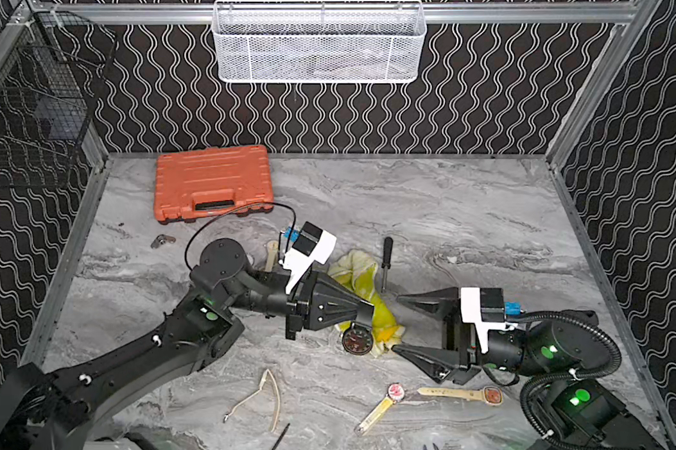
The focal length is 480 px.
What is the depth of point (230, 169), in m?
1.150
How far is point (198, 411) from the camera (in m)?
0.847
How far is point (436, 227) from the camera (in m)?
1.099
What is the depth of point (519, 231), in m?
1.090
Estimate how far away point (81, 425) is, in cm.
42.4
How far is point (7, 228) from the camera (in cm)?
89.8
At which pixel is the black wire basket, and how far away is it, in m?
(27, 118), 0.960 m
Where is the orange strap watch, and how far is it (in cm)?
(490, 396), 84.6 cm
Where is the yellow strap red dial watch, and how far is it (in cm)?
(395, 392), 85.7 cm
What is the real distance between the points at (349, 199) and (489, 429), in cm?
55.9
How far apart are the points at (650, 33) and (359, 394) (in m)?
0.900
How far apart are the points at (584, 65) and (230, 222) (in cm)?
86.9
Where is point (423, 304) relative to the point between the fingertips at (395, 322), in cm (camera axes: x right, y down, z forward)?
4.4, -1.6, 3.1
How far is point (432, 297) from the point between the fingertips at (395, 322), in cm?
5.8
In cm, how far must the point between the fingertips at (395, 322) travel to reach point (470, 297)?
11.5
